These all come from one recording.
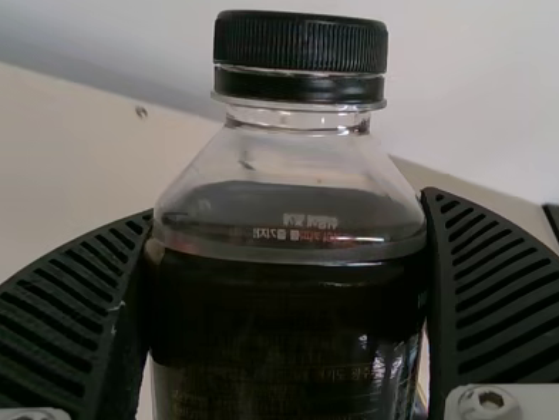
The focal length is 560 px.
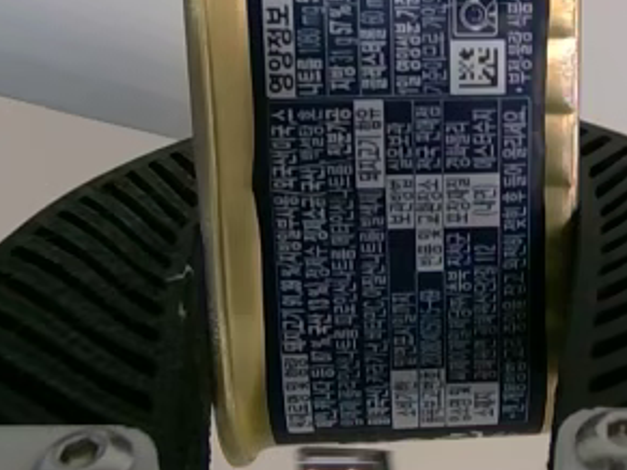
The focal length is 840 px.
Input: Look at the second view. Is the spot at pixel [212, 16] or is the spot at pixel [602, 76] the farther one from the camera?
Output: the spot at pixel [602, 76]
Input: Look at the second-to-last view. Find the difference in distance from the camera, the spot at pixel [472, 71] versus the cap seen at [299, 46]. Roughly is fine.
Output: 72cm
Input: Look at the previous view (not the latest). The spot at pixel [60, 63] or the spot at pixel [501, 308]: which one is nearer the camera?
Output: the spot at pixel [501, 308]
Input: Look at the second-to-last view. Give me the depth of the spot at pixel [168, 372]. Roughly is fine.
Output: 11cm
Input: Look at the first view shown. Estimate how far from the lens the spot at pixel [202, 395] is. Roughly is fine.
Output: 10cm
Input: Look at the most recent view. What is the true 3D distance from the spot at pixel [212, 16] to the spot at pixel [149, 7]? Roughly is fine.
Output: 45cm
